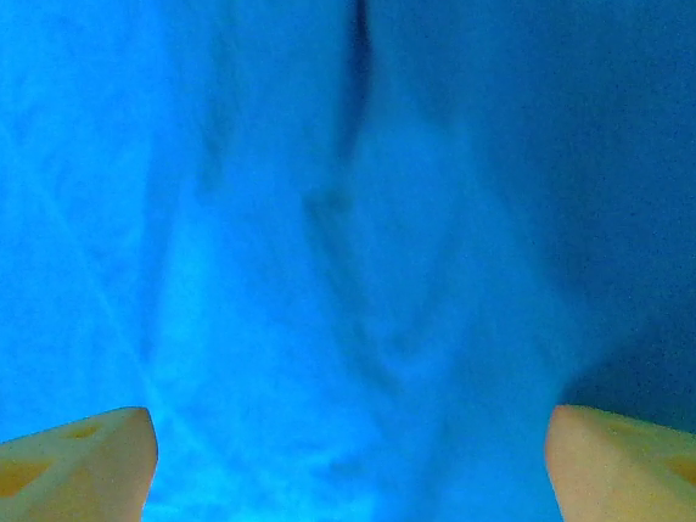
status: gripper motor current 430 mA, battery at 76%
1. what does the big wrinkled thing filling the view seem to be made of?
it looks like it's made of soft fabric.
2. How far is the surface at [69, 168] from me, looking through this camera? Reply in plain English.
20.4 centimetres.
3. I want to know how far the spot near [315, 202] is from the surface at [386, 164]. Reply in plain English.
They're about 2.7 centimetres apart.
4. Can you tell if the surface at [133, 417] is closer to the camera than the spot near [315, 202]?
Yep
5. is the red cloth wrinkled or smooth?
the cloth is actually blue, not red, and it has some wrinkles and folds in it.
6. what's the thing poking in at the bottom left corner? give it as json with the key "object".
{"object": "gripper finger"}
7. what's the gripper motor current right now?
the gripper motor current is 430 mA.
